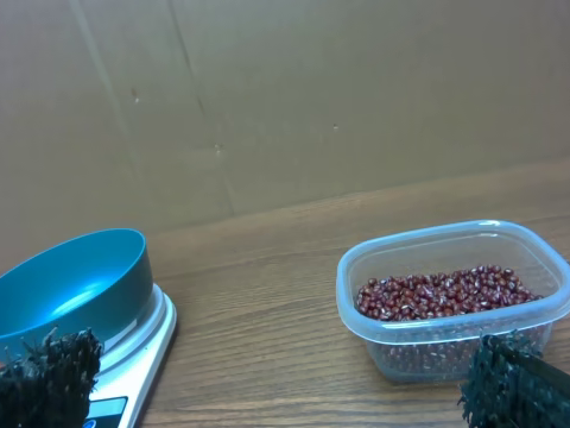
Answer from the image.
Find a brown cardboard wall and give the pixel. (Use 'NOT_FOUND' if it's out of view.)
387,82
which is nearer, point 36,316 or point 500,145
point 36,316
Given 900 mm, is the white scale nearer the camera than that? (Use 'NOT_FOUND' if it's out of view.)
Yes.
How far does the blue bowl lie from the point of view of this shot (millimeters)? (Use 'NOT_FOUND' if it's out of view.)
428
